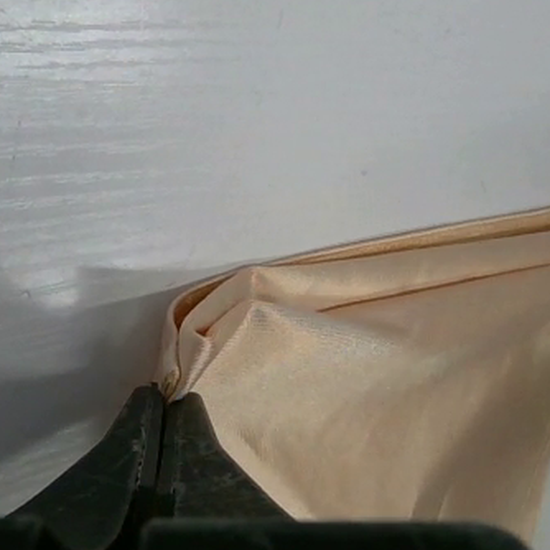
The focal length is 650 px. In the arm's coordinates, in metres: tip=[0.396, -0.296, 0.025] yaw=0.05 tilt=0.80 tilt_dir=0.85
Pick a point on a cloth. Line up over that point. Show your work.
Cloth: pixel (392, 377)
Going straight down, the gripper lands at: (141, 382)
Gap right in the image ≈ 0.094 m
Gap up in the image ≈ -0.023 m
Image right, in the arm's axes = (cos(yaw), sin(yaw)) = (cos(0.05), sin(0.05)) = (0.999, 0.050)
Image up, in the arm's axes = (-sin(yaw), cos(yaw)) = (-0.050, 0.999)
Move = gap right × image right + gap up × image up = 0.094 × (0.999, 0.050) + (-0.023) × (-0.050, 0.999) = (0.095, -0.018) m
Goal = tip + move = (0.396, -0.296) + (0.095, -0.018) = (0.491, -0.314) m
Distance to move = √(0.095² + (-0.018)²) = 0.097 m
Lined up before the move (within 0.02 m)? 0.097 ≥ 0.02, so no
